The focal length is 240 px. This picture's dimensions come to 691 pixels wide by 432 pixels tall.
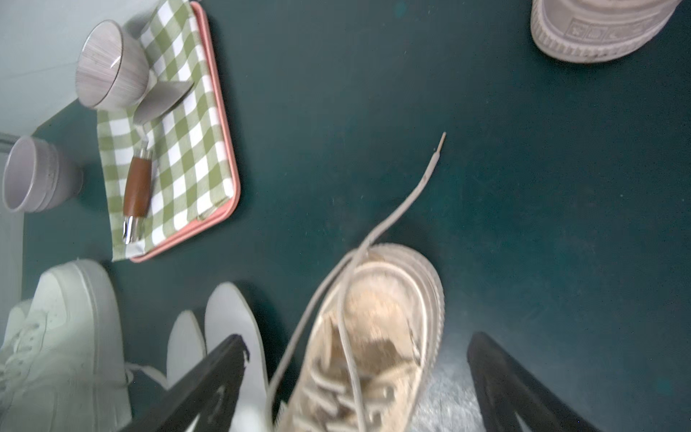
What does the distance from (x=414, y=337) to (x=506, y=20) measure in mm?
250

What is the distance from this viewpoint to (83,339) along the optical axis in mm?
325

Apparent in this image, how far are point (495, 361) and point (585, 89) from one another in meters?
0.210

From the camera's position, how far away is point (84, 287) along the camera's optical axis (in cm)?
34.9

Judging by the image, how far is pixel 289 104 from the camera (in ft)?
0.928

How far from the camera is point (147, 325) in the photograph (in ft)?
1.131

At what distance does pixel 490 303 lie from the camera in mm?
189

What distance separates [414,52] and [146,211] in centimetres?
39.8

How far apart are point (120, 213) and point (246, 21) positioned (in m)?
0.310

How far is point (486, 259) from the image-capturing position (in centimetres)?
19.3

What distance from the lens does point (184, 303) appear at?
1.051 feet

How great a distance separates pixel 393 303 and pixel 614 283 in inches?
5.95

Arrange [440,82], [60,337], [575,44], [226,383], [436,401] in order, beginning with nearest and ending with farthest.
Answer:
1. [226,383]
2. [575,44]
3. [436,401]
4. [440,82]
5. [60,337]

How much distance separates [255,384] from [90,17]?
53.1cm

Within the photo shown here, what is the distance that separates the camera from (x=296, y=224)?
0.265 m

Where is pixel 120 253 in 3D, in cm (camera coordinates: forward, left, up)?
(34.3, 31.4, -4.9)

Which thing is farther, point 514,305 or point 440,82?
point 440,82

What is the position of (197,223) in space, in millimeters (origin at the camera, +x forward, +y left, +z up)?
(308, 186, -8)

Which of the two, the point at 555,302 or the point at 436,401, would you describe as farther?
the point at 436,401

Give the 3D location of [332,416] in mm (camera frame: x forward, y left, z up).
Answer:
(154, 8, -118)

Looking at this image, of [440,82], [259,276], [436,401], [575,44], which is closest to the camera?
[575,44]

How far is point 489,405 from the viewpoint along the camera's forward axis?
80mm

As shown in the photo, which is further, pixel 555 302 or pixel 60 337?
pixel 60 337
